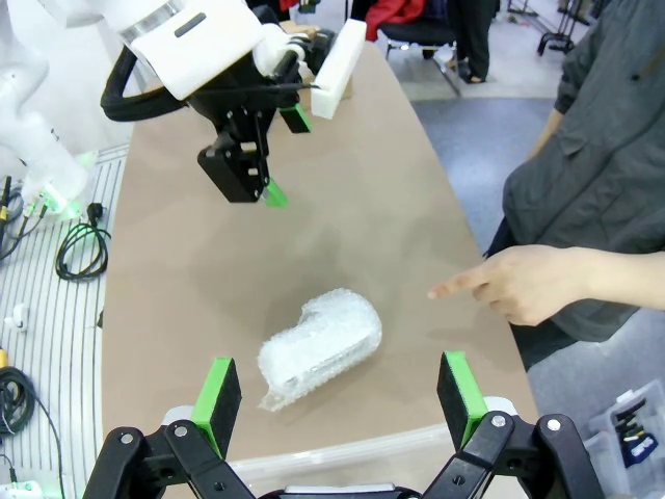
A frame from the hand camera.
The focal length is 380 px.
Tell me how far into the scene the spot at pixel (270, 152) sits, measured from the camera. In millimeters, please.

671 millimeters.

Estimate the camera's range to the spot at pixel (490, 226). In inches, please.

66.8 inches.

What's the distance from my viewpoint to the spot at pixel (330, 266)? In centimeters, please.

54.9 centimeters.

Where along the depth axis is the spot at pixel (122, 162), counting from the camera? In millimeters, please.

868 millimeters.

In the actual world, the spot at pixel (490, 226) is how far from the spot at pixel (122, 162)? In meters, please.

1.552 meters.

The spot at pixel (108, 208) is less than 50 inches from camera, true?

Yes.

